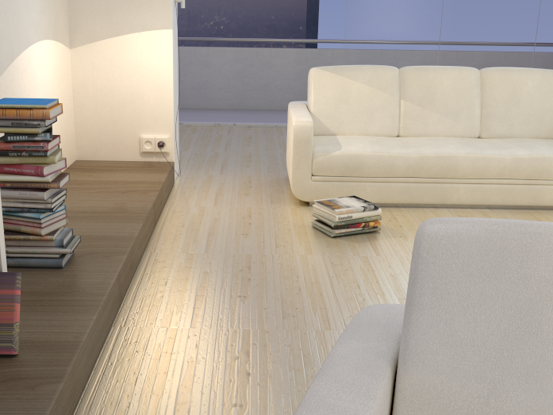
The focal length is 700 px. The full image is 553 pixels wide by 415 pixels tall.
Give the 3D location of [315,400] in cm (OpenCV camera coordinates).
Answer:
(7, 34, 124)

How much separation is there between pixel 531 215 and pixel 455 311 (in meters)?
3.46

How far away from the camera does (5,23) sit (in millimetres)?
3535

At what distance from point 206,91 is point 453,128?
422 cm

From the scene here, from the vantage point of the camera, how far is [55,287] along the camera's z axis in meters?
2.75

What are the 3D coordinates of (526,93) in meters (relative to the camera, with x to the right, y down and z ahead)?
(1.76, -0.81, 5.06)

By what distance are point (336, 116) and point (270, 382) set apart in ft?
9.50

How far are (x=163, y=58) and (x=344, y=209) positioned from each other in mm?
1800

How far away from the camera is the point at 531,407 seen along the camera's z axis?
1.27 metres

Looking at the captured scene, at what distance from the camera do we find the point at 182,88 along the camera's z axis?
28.1ft

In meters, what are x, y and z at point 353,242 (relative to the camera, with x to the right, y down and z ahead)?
(0.43, 0.19, 3.92)

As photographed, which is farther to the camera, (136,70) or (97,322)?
(136,70)

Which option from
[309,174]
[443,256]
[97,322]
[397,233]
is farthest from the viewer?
[309,174]

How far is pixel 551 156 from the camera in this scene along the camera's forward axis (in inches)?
180

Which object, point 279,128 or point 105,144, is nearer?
point 105,144

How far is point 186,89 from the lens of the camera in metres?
8.58

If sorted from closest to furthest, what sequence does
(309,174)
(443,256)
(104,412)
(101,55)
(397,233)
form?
(443,256)
(104,412)
(397,233)
(309,174)
(101,55)

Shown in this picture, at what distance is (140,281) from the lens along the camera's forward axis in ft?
10.7

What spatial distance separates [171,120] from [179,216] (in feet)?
3.15

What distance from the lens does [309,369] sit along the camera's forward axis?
2521 mm

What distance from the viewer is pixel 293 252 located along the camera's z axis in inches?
147

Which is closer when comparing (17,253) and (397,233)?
(17,253)

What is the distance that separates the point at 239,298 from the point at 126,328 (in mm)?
550
